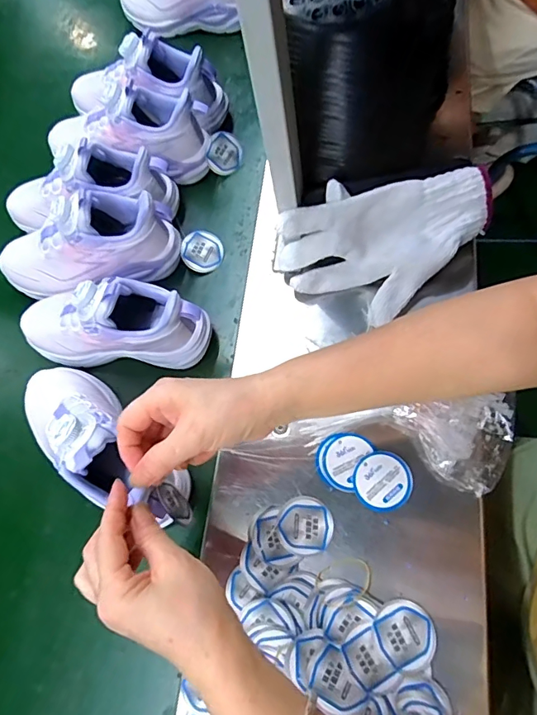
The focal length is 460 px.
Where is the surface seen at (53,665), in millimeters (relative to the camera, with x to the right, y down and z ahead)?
(-198, 283, 426)

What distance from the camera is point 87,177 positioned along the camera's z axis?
0.50 meters

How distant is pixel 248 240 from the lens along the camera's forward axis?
0.55 meters

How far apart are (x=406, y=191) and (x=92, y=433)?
358mm

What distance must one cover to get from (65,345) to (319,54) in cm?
36.6

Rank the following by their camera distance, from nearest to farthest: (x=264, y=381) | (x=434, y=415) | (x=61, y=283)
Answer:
(x=264, y=381) < (x=434, y=415) < (x=61, y=283)

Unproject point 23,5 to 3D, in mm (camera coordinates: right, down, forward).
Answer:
(-421, -606, 796)

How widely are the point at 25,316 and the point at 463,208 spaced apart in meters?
0.47

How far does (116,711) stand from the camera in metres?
0.40

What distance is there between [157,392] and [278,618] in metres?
0.21

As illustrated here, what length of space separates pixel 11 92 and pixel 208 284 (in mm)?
481

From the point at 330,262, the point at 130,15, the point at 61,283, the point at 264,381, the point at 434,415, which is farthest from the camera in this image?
the point at 130,15

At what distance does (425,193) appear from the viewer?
1.430 feet

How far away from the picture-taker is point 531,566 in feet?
1.53

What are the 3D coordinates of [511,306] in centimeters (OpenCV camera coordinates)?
(17.0, -3.6, 32.4)

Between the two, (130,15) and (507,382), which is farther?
(130,15)

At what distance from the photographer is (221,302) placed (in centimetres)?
53.2

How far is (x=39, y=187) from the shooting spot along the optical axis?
1.821 feet

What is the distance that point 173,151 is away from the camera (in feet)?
1.83

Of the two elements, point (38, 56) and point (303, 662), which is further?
point (38, 56)

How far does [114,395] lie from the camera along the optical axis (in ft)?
1.63

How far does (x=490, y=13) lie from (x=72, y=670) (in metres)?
1.02

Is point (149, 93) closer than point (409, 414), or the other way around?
point (409, 414)
